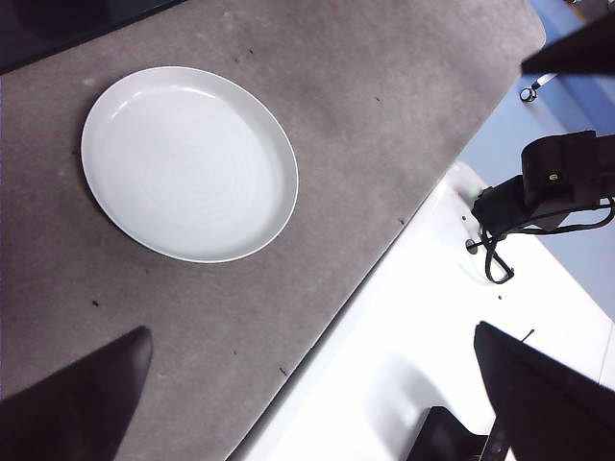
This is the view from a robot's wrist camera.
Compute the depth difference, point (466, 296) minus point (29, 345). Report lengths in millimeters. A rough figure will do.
The gap is 212 millimetres.
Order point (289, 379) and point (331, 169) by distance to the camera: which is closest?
Point (289, 379) is nearer the lens.
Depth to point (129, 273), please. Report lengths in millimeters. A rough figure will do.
341 millimetres.
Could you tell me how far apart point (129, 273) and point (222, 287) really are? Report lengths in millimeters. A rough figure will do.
Around 75 millimetres, point to point.
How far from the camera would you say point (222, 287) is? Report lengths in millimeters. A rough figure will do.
It's 374 millimetres away.
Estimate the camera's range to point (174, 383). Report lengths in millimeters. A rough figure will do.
That's 332 millimetres.
